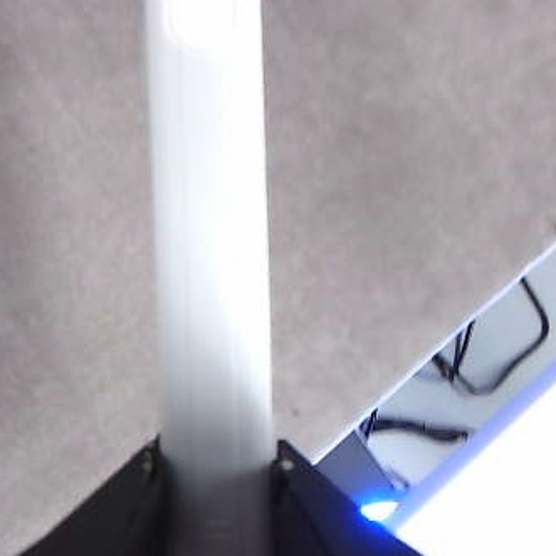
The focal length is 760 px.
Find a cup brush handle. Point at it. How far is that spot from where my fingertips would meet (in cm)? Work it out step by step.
Where the fingertips would meet: pixel (217, 467), depth ≈ 13.3 cm
Cup brush handle: pixel (209, 246), depth ≈ 11.3 cm
Forward = object depth - fingertip depth = 11.3 - 13.3 = -2.0 cm
Right of the fingertips ≈ -0.1 cm
Down from the fingertips ≈ -3.7 cm
Straight-line distance = sqrt(forward^2 + right^2 + down^2) = sqrt((-2.0)^2 + (-0.1)^2 + (-3.7)^2) = 4.2 cm
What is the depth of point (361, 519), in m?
0.100
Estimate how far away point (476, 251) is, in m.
0.361
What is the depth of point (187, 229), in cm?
11.3
